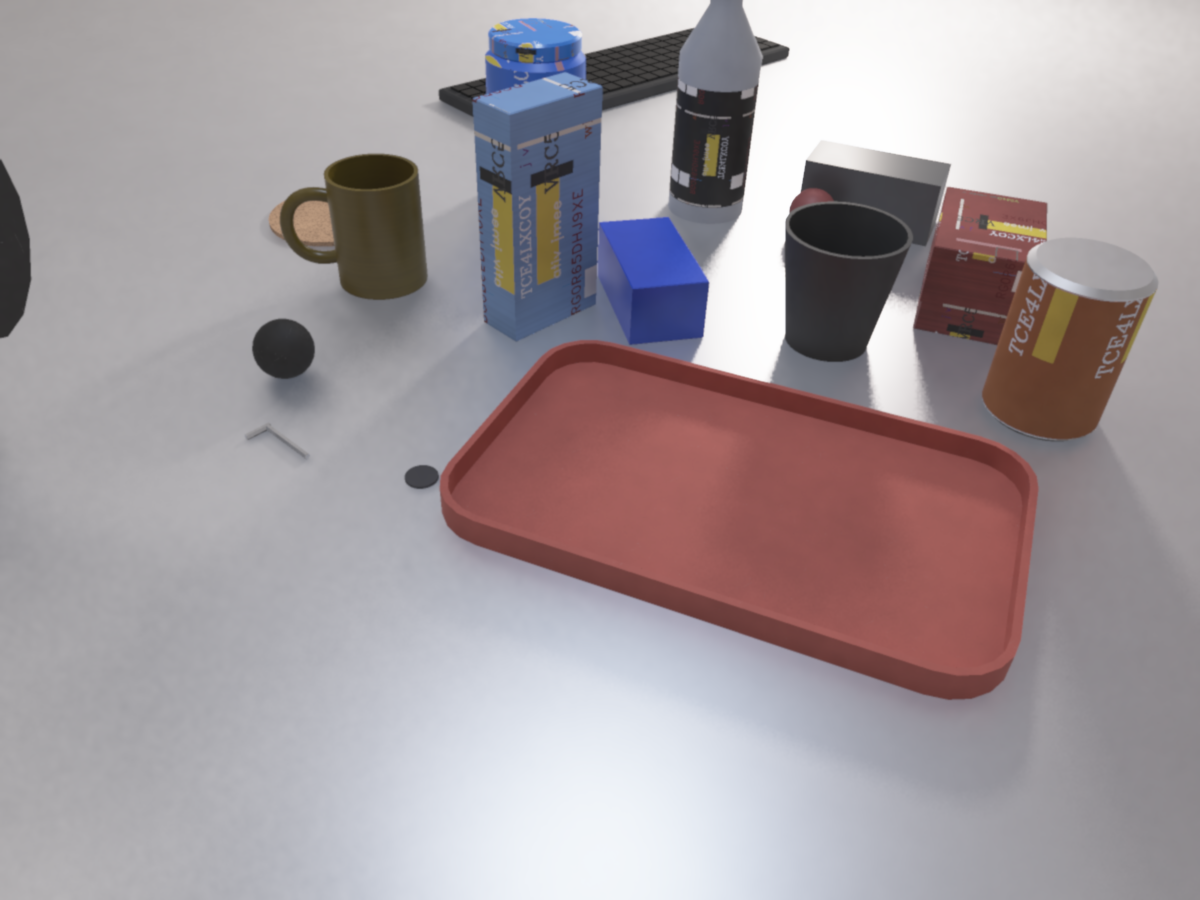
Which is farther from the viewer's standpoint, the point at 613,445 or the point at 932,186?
the point at 932,186

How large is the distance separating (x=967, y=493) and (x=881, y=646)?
0.156 meters

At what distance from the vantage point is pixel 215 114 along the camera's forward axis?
102.8 centimetres

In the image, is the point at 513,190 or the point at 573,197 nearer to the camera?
the point at 513,190

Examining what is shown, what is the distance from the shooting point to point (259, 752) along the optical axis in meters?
0.437

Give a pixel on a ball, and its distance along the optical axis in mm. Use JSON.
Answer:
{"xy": [283, 348], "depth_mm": 634}

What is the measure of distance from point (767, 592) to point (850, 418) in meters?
0.162

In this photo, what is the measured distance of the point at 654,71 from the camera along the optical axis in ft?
3.692

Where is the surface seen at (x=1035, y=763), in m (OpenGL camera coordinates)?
(0.196, -0.141, -0.445)

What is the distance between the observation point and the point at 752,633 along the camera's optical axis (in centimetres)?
49.5

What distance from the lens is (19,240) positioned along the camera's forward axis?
29.2 cm

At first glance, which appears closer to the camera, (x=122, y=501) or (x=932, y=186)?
(x=122, y=501)

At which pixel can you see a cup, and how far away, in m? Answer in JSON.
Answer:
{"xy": [836, 284], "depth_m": 0.648}

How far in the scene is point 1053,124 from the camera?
1078 millimetres

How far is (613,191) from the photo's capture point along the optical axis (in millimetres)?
909

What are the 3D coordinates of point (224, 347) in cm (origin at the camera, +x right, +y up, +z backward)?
(-26.2, 7.2, -68.8)

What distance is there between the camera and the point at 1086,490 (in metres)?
0.595

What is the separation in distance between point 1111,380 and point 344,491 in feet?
1.537

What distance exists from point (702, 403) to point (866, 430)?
0.348ft
